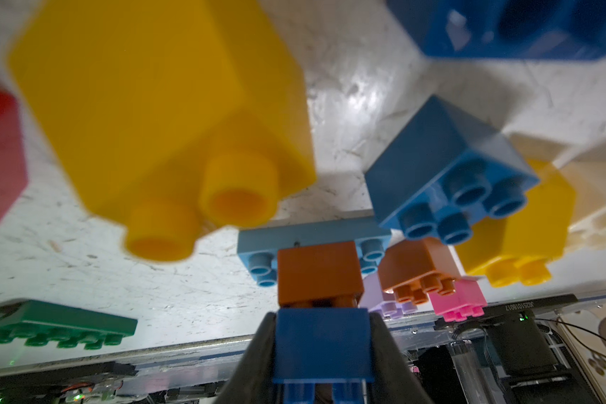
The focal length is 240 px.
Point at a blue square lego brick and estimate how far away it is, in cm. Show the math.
Position in the image: (322, 338)
Endpoints: (275, 346), (371, 344)
Apparent span = sqrt((371 - 275)^2 + (346 - 344)^2) = 96 px
True span: about 2.9 cm
Depth = focal length * true span / apparent span = 240 * 2.9 / 96 = 7.2 cm
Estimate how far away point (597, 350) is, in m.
0.54
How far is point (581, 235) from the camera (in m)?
0.10
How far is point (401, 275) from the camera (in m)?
0.12
